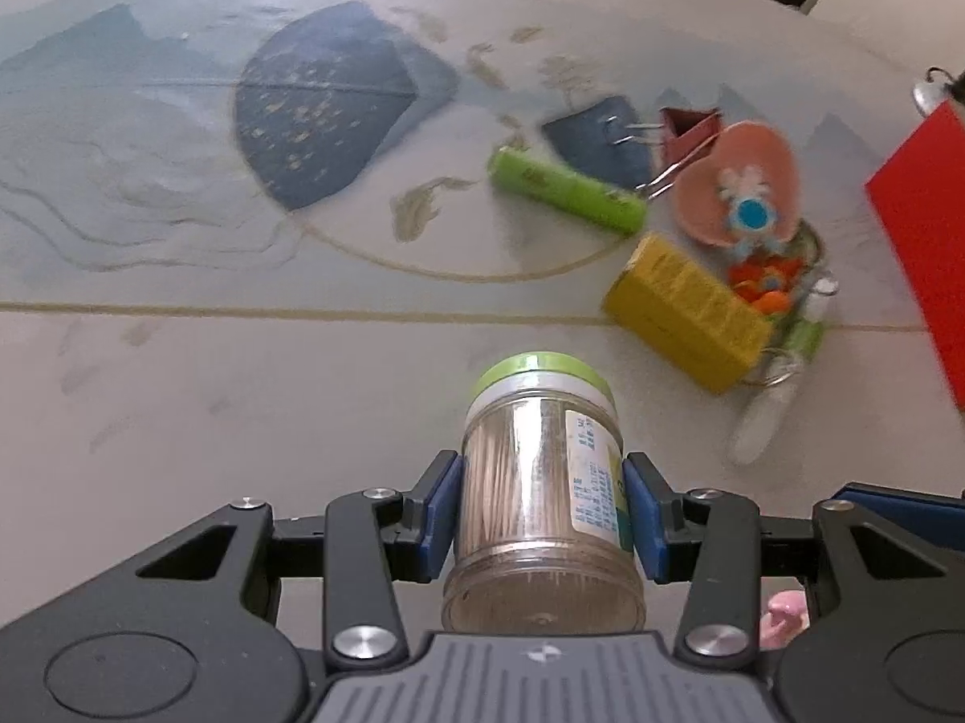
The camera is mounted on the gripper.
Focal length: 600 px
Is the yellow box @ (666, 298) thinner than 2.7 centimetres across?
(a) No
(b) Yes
(a) No
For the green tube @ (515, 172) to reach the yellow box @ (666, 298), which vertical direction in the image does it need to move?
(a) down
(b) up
(a) down
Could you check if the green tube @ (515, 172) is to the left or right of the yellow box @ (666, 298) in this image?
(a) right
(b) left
(b) left
